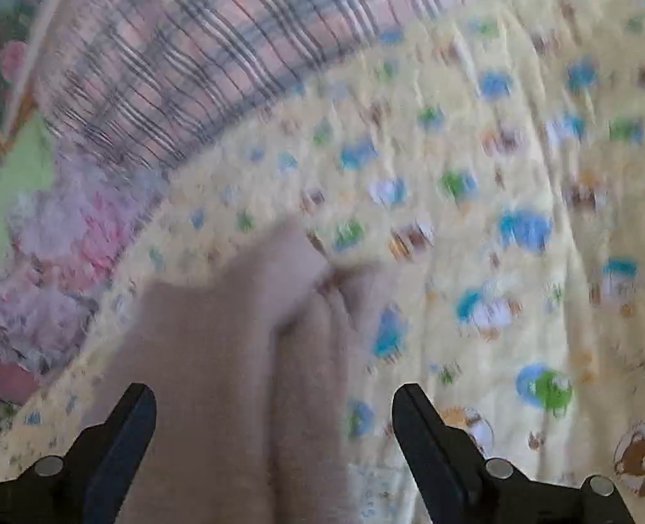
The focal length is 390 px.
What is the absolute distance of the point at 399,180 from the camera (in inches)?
11.25

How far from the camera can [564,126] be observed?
0.739ft

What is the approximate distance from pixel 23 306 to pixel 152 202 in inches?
11.73

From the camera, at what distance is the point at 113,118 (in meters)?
0.568

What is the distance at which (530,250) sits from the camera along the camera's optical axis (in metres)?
0.202

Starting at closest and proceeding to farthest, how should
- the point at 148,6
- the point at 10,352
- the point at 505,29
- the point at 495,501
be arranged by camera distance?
1. the point at 495,501
2. the point at 505,29
3. the point at 148,6
4. the point at 10,352

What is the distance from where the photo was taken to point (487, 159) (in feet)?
0.820

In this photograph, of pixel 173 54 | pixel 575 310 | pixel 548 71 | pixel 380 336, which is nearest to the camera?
pixel 575 310

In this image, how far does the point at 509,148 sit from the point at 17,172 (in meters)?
0.804

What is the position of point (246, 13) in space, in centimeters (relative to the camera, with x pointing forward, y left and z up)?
(39.5, 8.0, 29.9)

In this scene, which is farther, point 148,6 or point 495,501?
point 148,6

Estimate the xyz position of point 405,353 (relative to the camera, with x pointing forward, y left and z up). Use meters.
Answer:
(0.206, -0.046, -0.049)

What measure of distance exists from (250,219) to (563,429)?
1.086 feet

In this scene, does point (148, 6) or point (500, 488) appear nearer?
point (500, 488)

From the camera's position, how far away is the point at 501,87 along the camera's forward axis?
269mm

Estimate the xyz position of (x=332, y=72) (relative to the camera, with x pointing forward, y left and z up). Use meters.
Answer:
(0.412, -0.016, 0.216)

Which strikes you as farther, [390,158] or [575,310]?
[390,158]

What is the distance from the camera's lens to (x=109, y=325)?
510 mm

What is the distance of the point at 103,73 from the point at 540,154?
592 mm

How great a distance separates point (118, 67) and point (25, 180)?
12.12 inches

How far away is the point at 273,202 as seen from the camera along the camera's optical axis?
37.9 centimetres

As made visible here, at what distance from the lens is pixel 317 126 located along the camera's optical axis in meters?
0.387

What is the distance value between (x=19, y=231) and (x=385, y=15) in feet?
2.145
